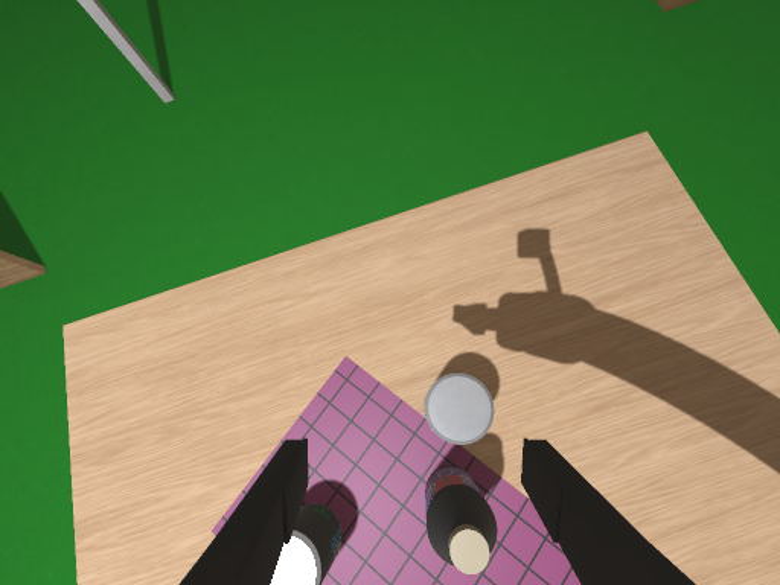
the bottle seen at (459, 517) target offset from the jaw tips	right by 5.1 cm, down by 15.5 cm, forward by 16.2 cm
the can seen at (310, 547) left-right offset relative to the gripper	left by 8.8 cm
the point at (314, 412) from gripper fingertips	41.0 cm
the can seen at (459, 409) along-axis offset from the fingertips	25.0 cm
